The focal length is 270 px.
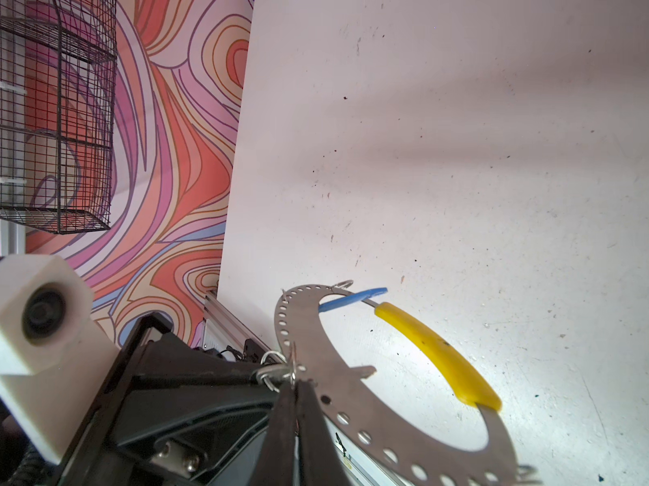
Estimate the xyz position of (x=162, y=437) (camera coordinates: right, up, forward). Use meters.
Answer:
(-0.072, -0.081, 0.113)

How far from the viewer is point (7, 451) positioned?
0.411ft

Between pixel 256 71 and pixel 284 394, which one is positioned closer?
pixel 284 394

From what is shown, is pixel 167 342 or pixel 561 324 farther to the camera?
pixel 561 324

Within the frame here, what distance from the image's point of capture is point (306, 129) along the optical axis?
470 millimetres

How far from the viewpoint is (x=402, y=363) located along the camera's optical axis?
14.12 inches

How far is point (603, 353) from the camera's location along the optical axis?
25.2 cm

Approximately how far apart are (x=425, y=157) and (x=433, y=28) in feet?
0.463

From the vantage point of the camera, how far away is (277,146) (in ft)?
1.706

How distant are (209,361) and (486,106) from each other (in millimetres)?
339

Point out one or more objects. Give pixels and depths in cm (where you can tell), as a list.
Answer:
- tabletop (467,169): 31.5 cm
- large perforated grey metal keyring (294,320)

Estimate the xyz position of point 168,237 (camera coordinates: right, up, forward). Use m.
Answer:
(-0.367, 0.011, 0.600)

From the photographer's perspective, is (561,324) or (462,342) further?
(462,342)

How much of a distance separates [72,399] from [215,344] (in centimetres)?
60.1

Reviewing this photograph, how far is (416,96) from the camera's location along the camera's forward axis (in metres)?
0.350

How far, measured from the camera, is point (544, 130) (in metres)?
0.275

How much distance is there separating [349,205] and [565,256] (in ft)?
0.770

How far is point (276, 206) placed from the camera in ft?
1.700
